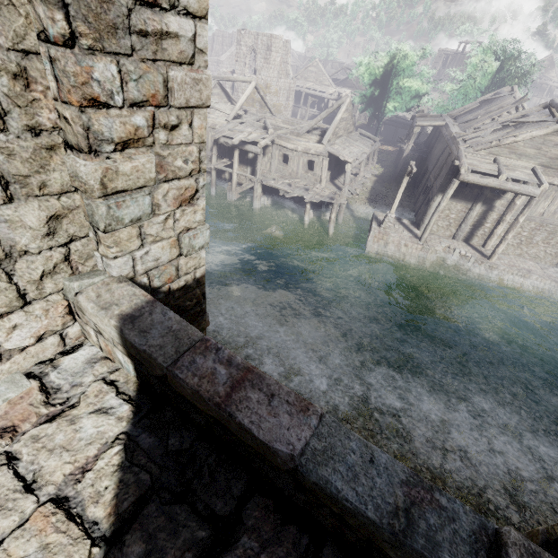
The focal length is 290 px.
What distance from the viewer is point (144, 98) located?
2.38m

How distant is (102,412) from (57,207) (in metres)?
1.89

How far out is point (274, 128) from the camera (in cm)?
2628

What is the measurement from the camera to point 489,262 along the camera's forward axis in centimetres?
1941

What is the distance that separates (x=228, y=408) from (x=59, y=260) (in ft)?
6.90

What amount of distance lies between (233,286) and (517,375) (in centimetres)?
1447

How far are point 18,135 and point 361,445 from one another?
3.31 metres

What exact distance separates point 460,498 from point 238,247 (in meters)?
16.7

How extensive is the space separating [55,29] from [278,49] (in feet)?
137

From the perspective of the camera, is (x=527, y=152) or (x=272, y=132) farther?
(x=272, y=132)

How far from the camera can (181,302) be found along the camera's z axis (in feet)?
13.3

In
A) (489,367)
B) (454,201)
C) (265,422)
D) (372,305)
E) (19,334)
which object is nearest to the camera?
(265,422)

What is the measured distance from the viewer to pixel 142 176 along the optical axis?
2643mm

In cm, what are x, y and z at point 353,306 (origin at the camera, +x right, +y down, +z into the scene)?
(414, 154, 1611)

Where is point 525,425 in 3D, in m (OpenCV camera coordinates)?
(9.51, 5.68, 11.09)

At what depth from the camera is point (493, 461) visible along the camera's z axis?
9491mm

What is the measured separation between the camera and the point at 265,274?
17672 millimetres

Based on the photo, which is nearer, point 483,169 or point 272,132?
point 483,169

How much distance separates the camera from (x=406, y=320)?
15.7 m

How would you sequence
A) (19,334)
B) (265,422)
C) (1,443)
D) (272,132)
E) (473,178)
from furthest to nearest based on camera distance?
(272,132), (473,178), (19,334), (1,443), (265,422)

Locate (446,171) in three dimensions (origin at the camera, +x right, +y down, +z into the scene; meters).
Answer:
(11.79, -7.55, 20.29)

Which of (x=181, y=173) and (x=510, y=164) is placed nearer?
(x=181, y=173)

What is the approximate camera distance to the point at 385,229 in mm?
21082
